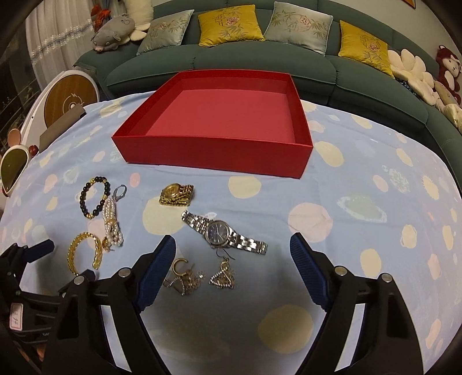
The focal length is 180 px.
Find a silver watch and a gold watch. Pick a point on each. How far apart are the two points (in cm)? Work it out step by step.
Silver watch: at (217, 232), depth ≈ 15.5 cm
Gold watch: at (177, 194), depth ≈ 17.4 cm
Offset across the image ≈ 5.3 cm
Depth offset = 17.4 - 15.5 = 1.9 cm
Distance = √(offset across the image² + depth offset²) = √(5.3² + 1.9²) = 5.6 cm
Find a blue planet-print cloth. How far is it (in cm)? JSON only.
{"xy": [374, 201], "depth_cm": 16.9}
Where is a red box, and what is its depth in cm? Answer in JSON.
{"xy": [222, 119], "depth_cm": 27.4}
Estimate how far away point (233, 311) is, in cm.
11.8
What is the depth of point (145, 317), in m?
0.11
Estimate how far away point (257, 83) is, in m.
0.32
